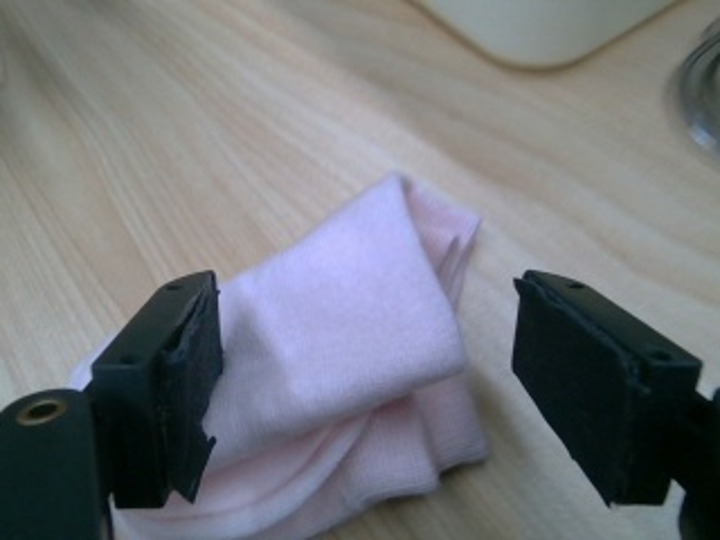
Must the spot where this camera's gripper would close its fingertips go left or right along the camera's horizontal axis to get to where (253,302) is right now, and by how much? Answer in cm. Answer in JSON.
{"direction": "left", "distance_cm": 2.3}

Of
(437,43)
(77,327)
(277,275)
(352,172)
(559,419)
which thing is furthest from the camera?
(437,43)

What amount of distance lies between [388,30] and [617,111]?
8.4cm

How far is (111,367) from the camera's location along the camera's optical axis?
0.198 feet

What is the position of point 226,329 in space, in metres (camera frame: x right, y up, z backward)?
(-0.026, -0.012, -0.094)

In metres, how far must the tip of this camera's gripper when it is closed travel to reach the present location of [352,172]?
0.05

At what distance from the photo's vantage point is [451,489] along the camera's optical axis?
10.9cm

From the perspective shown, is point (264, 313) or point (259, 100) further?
point (259, 100)

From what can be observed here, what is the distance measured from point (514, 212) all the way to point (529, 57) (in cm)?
5.7

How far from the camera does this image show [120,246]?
0.468 ft

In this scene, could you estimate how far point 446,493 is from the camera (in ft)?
0.36

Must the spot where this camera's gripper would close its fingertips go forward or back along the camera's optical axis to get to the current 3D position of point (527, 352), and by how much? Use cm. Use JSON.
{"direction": "back", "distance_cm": 2.2}

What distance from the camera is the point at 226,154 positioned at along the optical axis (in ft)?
0.52

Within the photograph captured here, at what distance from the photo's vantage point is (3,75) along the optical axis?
184 millimetres

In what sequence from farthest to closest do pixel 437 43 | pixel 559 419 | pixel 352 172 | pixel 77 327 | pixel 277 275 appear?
pixel 437 43 → pixel 352 172 → pixel 77 327 → pixel 277 275 → pixel 559 419

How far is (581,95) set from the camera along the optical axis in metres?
0.16

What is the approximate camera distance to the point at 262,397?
3.68 inches

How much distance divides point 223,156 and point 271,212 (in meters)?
0.03

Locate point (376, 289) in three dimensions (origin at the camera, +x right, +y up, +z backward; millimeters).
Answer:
(3, -4, -102)

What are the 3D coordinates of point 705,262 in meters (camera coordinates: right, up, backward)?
(0.089, 0.002, -0.133)

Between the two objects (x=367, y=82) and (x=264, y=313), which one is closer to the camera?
(x=264, y=313)

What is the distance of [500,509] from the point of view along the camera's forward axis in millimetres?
107

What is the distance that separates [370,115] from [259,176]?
0.04 m

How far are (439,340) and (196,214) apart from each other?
0.292 ft

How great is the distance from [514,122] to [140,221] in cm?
12.1

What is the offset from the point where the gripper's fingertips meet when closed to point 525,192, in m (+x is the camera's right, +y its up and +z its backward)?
(0.047, 0.029, -0.033)
